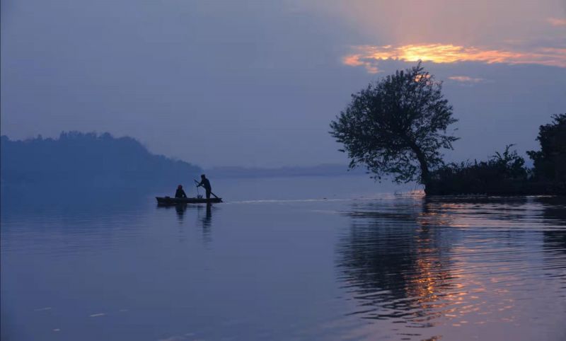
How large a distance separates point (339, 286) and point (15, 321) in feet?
22.1

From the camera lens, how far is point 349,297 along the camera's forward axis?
15266 millimetres

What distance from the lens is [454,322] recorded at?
12.8 m

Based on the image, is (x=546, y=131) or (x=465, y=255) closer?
(x=465, y=255)

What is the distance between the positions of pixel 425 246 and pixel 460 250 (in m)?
1.57

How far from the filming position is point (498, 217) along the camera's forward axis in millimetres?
34781

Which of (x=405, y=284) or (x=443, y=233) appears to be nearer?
(x=405, y=284)

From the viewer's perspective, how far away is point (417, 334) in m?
12.1

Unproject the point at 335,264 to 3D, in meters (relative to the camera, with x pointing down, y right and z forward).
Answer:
(2.54, 1.41, 20.48)

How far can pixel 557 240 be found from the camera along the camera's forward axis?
78.7 feet

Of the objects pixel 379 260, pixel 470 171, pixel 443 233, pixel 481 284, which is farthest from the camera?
pixel 470 171

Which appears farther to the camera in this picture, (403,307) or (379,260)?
(379,260)

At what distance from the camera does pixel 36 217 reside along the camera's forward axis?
157 feet

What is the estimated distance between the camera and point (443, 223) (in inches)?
1275

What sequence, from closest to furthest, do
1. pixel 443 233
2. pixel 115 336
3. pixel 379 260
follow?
pixel 115 336 < pixel 379 260 < pixel 443 233

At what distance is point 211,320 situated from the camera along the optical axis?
1382cm

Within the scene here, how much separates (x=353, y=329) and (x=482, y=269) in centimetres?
674

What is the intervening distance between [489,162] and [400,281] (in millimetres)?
43265

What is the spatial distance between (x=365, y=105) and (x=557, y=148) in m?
15.5

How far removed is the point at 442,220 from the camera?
3447 centimetres

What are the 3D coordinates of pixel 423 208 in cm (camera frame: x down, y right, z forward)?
(226, 839, 4519)

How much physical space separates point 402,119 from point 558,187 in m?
12.8

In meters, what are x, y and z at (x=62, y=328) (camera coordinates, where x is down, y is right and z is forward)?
(2.86, -3.98, 13.68)
